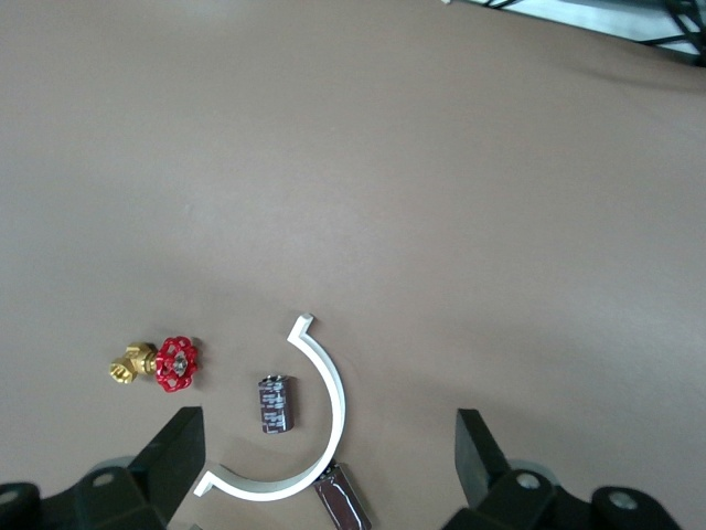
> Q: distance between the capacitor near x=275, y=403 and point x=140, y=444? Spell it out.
Sixteen centimetres
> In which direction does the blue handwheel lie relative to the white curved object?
The handwheel is red; it lies to the left.
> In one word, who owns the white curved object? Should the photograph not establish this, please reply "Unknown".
Unknown
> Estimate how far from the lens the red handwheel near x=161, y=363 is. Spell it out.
Thirty-eight centimetres
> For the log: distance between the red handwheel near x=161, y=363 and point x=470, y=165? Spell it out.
Thirty-three centimetres
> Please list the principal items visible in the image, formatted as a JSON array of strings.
["brass valve with red handwheel", "white curved strip", "small dark cylinder with pale printing", "dark brown cylinder", "black gripper fingers", "black cables"]
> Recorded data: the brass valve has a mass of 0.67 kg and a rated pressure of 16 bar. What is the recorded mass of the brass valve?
The recorded mass of the brass valve is 0.67 kg.
